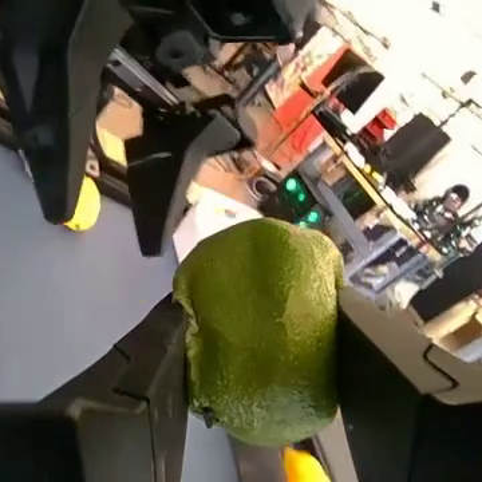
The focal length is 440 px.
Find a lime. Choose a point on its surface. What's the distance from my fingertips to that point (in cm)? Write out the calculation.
Where the fingertips would meet: at (244, 317), depth: about 10.9 cm
Lime: at (264, 328), depth: about 8.8 cm
Ahead = object depth - fingertip depth = 8.8 - 10.9 = -2.1 cm
Right of the fingertips: about 0.2 cm
Down from the fingertips: about -0.1 cm
Distance = sqrt(ahead^2 + right^2 + down^2) = sqrt((-2.1)^2 + 0.2^2 + (-0.1)^2) = 2.1 cm
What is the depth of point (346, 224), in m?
3.723
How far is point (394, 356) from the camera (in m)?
0.070
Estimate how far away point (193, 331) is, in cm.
9.2
